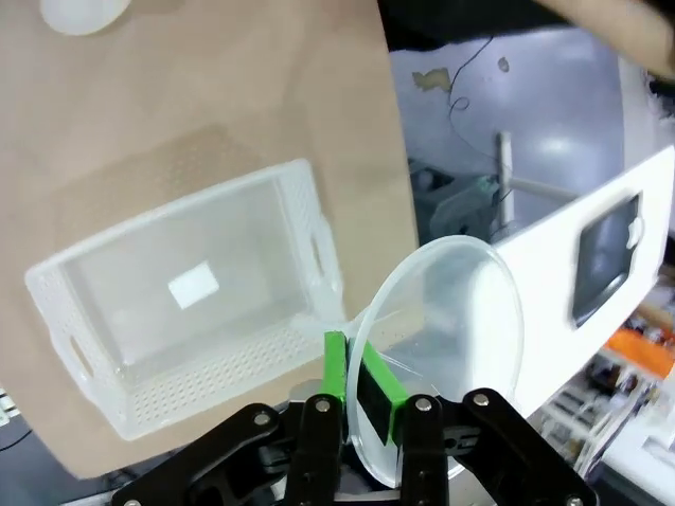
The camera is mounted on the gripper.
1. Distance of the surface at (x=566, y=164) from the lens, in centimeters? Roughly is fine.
Its depth is about 218 centimeters.
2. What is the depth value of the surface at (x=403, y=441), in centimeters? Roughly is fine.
I'd say 9 centimeters.
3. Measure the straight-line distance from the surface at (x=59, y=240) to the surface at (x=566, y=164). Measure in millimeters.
Roughly 2645 millimeters.
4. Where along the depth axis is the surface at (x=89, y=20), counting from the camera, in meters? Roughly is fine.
It's about 0.27 meters away.
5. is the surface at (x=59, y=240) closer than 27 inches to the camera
Yes.
